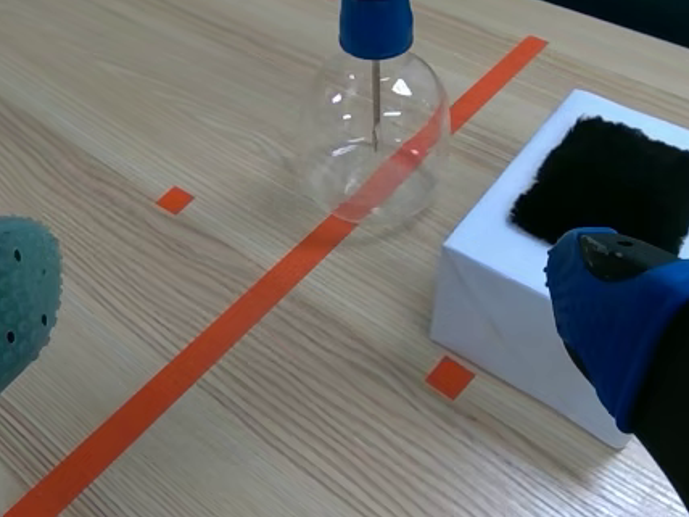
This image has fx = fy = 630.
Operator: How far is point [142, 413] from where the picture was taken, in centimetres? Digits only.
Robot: 32.6
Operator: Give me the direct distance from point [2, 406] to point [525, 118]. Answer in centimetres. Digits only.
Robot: 38.4
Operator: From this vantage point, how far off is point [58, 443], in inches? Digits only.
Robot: 12.5
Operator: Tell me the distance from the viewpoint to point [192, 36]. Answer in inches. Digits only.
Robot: 21.8
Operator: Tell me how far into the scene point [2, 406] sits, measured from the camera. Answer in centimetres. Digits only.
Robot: 33.2
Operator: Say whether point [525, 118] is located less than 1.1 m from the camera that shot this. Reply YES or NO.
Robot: YES
